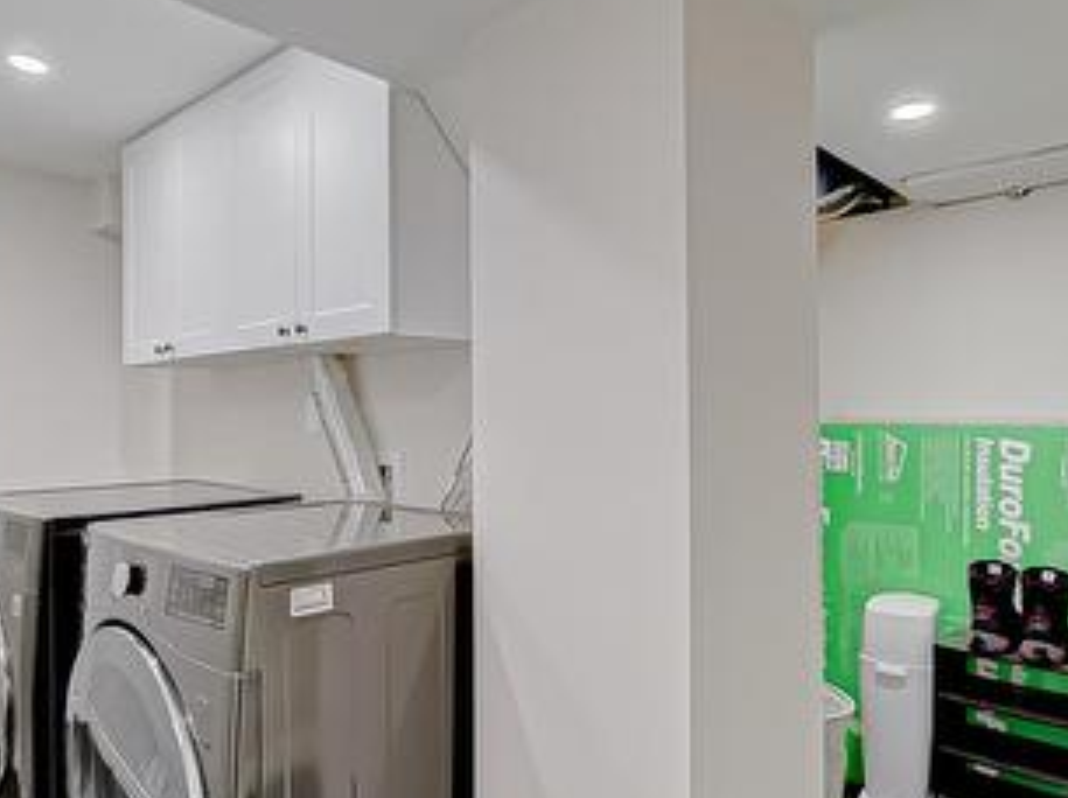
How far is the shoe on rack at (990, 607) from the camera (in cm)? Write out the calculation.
Edges: (992, 558), (994, 657)
Actual span ≈ 30.5 cm
Apparent span = √((994 - 992)² + (657 - 558)²) = 99 px
Focal length ≈ 820 px
Distance = focal length × actual span / apparent span = 820 × 30.5 / 99 = 252.6 cm
